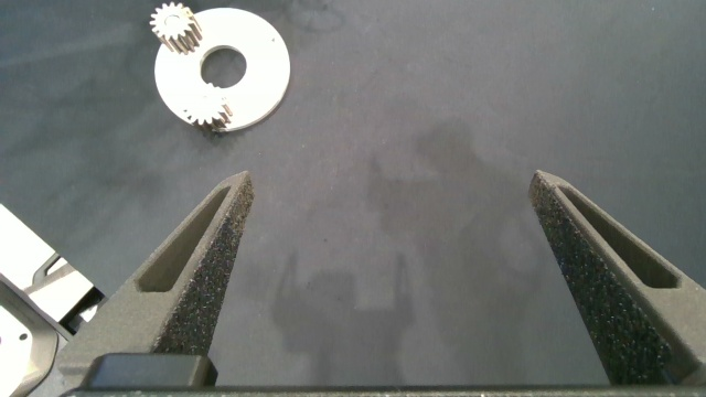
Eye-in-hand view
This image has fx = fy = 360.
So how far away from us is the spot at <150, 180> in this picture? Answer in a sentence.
I'd say 35.7 cm.
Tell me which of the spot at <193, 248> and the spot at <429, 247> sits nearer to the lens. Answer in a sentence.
The spot at <193, 248> is nearer the lens.
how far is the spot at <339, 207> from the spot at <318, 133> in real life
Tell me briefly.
8.1 cm or so.
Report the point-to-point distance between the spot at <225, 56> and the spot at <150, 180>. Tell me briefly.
roughly 15.2 cm
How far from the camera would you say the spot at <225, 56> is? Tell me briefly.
About 38.4 cm.
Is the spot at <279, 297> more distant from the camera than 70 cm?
no
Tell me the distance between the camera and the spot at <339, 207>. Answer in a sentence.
The spot at <339, 207> sits about 36.3 cm away.
